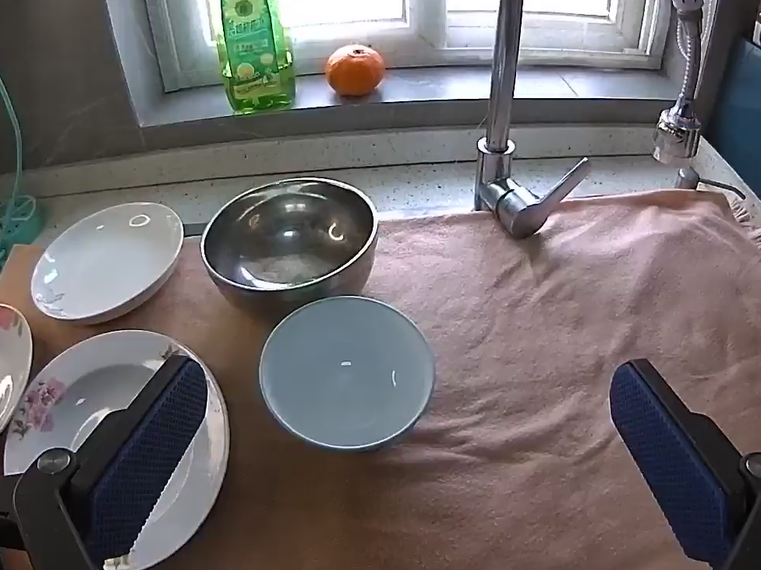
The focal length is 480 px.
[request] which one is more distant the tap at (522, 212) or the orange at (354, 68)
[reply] the orange
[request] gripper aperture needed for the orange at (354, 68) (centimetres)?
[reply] 7.5 cm
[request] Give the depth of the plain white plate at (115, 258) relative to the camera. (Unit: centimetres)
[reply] 45.1 cm
